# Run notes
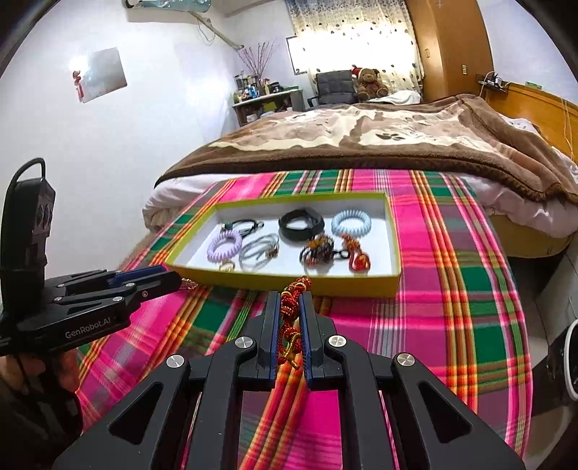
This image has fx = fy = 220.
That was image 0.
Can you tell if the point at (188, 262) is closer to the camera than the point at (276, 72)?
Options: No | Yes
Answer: Yes
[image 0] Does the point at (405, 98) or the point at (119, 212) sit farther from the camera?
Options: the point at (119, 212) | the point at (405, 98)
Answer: the point at (405, 98)
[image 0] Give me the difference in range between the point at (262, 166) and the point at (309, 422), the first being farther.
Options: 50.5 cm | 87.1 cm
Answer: 50.5 cm
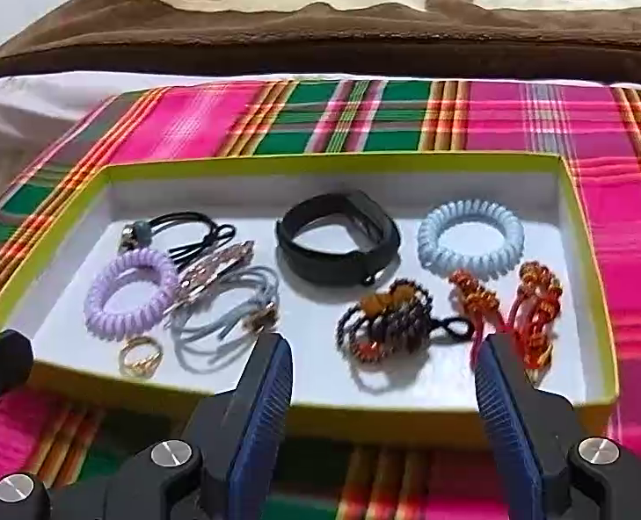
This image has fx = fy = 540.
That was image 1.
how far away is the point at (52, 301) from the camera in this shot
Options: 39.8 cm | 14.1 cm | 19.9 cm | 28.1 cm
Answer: 28.1 cm
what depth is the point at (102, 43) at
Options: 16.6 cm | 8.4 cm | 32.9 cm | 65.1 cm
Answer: 65.1 cm
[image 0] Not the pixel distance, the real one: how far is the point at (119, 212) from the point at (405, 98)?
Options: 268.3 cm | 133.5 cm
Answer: 268.3 cm
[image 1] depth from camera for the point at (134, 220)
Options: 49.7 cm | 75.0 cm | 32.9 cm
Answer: 32.9 cm
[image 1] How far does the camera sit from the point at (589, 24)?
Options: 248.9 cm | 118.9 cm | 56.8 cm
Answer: 56.8 cm
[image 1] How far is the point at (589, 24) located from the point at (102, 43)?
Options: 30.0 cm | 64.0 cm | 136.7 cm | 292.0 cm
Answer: 64.0 cm
